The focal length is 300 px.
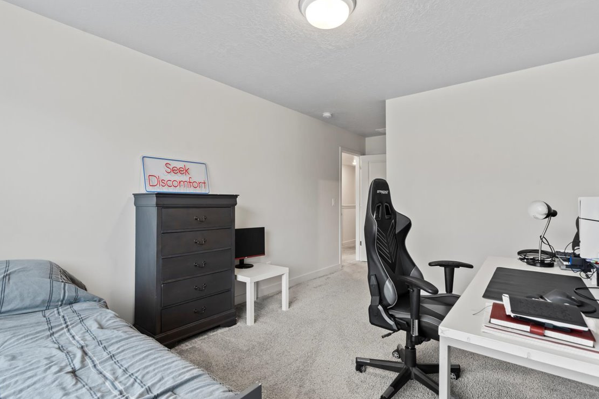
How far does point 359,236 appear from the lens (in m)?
5.82

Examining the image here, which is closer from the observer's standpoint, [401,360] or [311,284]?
[401,360]

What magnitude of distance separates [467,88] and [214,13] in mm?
2771

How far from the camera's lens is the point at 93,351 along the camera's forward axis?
135 centimetres

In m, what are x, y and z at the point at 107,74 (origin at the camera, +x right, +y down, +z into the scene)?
(-1.58, -1.04, 2.52)

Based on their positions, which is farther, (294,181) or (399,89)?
(294,181)

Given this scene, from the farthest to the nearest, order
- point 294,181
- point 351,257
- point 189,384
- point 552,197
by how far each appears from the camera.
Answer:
point 351,257 → point 294,181 → point 552,197 → point 189,384

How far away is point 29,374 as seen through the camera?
1.15 metres

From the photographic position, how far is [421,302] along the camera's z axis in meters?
1.96

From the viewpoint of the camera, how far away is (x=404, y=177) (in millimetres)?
3794

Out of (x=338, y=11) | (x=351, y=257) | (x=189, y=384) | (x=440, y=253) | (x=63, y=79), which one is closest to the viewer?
(x=189, y=384)

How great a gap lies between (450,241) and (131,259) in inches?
129

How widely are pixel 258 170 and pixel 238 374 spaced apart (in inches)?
91.5

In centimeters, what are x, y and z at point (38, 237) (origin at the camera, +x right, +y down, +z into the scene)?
(-183, 27, 218)

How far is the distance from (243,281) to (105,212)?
1396 mm

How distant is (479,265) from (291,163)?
2645 mm

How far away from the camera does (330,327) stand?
293 cm

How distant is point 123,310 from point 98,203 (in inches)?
36.7

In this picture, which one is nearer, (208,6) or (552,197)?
(208,6)

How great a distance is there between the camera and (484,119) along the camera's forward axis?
3.23 m

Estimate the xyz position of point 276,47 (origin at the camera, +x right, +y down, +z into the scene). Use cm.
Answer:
(-19, -130, 256)

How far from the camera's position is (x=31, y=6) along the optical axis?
6.87ft

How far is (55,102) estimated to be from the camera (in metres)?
2.26
